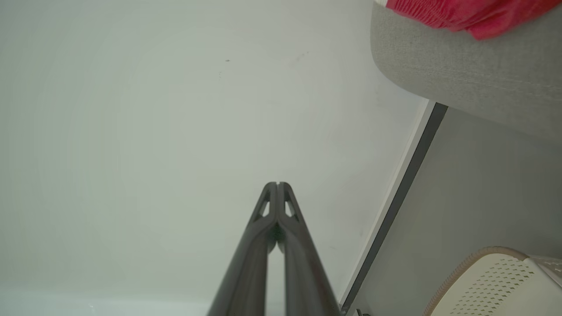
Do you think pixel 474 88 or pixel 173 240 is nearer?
pixel 474 88

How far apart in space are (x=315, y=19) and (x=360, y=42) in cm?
11.8

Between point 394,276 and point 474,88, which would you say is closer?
point 474,88

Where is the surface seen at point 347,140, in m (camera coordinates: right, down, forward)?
(0.190, -0.099, 0.604)

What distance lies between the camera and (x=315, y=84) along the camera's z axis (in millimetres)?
528

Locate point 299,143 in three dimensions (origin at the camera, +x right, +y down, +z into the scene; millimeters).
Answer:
(55, -91, 603)

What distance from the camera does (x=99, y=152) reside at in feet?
1.951

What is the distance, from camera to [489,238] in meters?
0.445

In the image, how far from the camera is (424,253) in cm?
62.7

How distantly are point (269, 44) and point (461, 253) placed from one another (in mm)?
681

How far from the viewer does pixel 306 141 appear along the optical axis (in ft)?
1.972

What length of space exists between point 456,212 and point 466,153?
0.497 feet

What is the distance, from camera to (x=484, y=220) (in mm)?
460

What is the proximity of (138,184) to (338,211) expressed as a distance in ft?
2.116

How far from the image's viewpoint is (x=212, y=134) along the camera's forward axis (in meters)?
0.583

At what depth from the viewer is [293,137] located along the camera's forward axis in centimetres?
59.3

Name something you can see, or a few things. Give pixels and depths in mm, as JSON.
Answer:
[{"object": "seat", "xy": [460, 74], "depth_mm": 198}]
